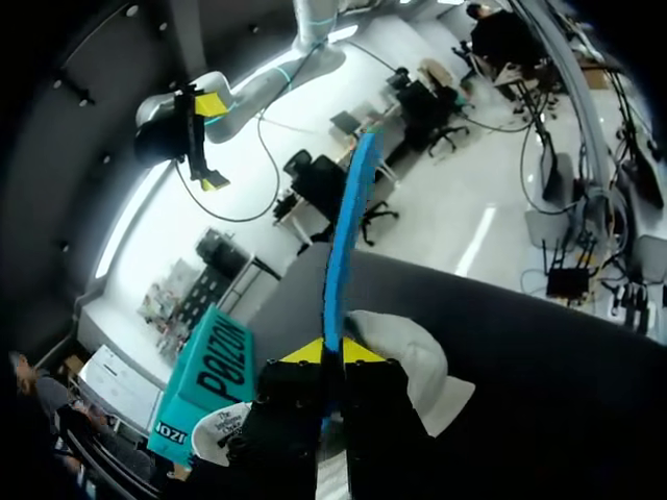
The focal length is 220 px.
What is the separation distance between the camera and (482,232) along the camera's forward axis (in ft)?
3.76

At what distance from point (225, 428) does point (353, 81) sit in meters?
4.31

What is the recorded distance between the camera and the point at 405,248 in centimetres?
167.8

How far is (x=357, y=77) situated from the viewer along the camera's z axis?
2987 mm

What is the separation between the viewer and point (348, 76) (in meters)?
2.93

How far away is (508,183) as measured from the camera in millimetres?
1157

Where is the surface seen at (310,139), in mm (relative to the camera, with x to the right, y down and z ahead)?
(-358, -1718, 2903)

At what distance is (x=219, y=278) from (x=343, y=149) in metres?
2.52

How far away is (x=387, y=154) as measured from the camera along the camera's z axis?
336.9 cm

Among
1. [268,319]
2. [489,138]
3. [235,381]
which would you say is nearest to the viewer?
[235,381]

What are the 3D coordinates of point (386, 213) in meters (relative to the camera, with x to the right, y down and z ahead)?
(0.505, -0.419, 2.083)

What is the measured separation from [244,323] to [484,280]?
3.02 meters

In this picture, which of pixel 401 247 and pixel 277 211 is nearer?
pixel 401 247

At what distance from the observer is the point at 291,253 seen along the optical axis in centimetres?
304.1

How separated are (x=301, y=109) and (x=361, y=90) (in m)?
1.21

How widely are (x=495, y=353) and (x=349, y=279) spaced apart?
31.0 centimetres

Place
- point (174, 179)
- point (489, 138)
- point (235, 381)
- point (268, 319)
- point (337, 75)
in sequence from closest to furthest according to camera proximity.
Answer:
point (235, 381), point (268, 319), point (489, 138), point (174, 179), point (337, 75)

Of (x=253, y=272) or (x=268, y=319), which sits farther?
(x=253, y=272)

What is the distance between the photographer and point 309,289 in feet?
1.80

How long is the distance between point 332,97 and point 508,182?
2.98 meters

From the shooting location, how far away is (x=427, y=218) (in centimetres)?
170.7

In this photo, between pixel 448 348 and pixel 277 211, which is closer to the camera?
pixel 448 348

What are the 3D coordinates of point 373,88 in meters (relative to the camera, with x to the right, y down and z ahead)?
(0.712, -3.050, 3.100)
